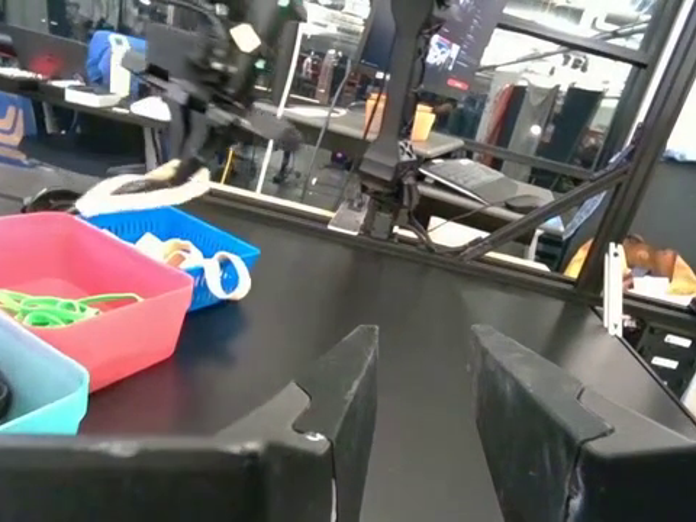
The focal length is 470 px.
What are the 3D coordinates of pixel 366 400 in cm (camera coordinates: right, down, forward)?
(0.3, 2.4, 8.2)

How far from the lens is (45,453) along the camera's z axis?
0.04 metres

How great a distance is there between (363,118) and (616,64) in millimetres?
2979

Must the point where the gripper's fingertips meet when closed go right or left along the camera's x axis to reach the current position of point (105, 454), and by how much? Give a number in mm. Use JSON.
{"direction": "left", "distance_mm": 36}

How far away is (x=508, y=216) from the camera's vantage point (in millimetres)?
987

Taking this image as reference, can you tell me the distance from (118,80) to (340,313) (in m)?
2.19

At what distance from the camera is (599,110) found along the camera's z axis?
3.41m

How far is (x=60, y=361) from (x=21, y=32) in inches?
103.98

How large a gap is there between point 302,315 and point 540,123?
351.8 centimetres

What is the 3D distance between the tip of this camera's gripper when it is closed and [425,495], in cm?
25.0

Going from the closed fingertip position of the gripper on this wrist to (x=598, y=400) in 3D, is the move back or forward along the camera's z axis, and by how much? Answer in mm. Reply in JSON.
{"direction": "back", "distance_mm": 42}

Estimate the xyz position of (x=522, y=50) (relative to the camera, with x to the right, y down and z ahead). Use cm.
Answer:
(134.6, -162.3, 351.7)

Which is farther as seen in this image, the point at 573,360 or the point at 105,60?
the point at 105,60

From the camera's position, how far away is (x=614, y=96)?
10.941 feet

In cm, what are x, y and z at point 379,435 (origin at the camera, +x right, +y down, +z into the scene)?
(2.5, 13.5, 36.0)

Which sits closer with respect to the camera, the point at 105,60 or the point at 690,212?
the point at 690,212

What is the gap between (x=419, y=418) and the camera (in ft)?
1.28

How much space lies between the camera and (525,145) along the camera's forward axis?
3560mm

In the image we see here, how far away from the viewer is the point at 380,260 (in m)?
0.73

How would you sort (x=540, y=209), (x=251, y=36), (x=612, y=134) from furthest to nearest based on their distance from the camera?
(x=612, y=134)
(x=540, y=209)
(x=251, y=36)

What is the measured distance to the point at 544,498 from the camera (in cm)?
6.5

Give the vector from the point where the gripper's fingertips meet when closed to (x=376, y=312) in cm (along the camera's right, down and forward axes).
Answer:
(1.7, 4.1, 45.3)

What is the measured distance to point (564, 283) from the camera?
2.547 ft

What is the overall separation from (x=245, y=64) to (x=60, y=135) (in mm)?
2692

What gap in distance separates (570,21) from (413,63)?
3.41 meters

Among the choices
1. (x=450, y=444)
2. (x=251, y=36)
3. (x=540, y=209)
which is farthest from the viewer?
(x=540, y=209)

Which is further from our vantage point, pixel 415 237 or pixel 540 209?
pixel 415 237
